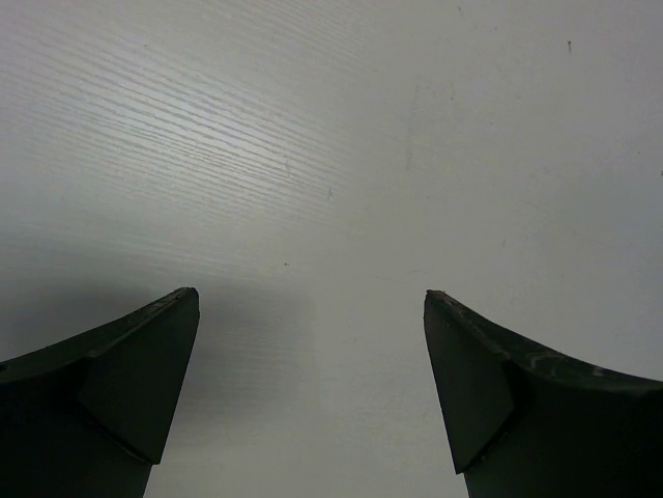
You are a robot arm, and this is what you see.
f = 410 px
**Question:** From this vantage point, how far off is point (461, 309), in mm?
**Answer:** 118

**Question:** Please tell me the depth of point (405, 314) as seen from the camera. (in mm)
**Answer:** 298

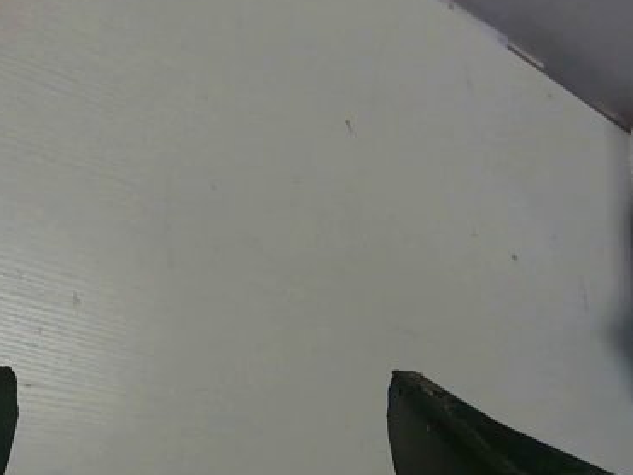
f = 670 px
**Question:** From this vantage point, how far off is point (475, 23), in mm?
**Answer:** 677

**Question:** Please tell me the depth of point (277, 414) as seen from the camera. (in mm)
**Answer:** 409

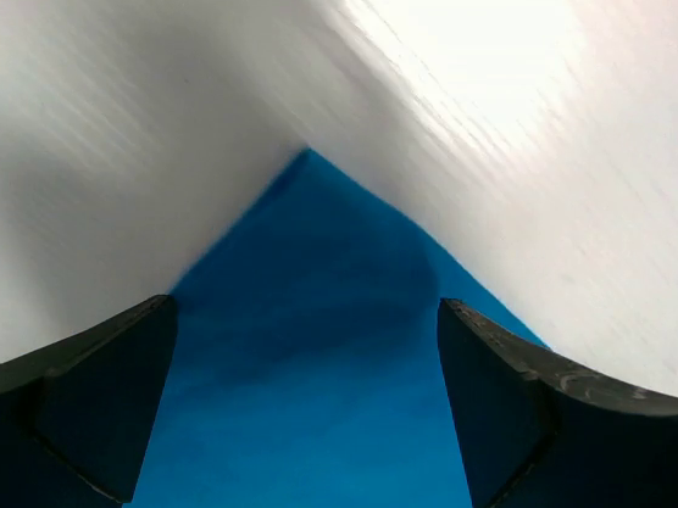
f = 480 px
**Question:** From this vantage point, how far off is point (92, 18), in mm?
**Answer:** 115

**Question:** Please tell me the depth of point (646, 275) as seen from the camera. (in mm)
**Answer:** 167

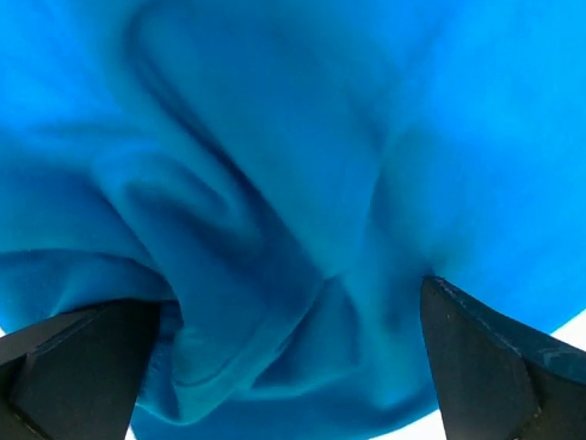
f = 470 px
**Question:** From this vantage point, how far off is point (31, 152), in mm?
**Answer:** 109

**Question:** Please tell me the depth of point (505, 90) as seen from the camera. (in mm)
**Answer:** 114

